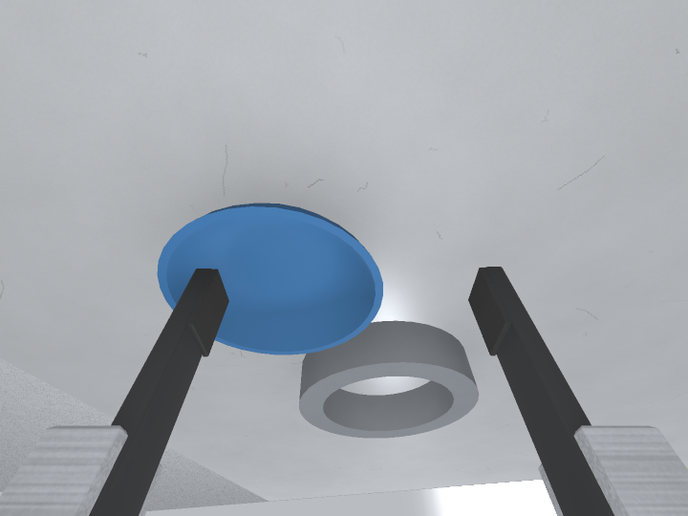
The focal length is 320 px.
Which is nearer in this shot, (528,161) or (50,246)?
(528,161)

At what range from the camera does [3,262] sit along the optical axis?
0.14 meters

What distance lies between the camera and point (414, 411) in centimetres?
21.6

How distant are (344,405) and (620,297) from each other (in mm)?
169

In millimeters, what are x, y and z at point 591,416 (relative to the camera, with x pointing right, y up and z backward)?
(207, -132, -267)

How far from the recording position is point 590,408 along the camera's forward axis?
25.6 cm

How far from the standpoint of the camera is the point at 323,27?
0.08 meters

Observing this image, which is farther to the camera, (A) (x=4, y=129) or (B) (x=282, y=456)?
(B) (x=282, y=456)

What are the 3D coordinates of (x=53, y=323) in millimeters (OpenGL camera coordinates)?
(-149, -34, -165)

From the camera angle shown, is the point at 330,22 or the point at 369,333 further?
the point at 369,333

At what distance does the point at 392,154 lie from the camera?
10.6cm

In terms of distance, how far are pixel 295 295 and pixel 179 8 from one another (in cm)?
10.7

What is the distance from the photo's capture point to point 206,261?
0.417 ft

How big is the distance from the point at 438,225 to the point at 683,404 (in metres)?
0.30

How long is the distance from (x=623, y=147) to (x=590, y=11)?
4.7 centimetres

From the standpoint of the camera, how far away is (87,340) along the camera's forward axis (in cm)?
17.6

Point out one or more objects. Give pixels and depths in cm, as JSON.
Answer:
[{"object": "bowl", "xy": [277, 276], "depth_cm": 13.9}]

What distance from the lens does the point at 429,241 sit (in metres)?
0.13
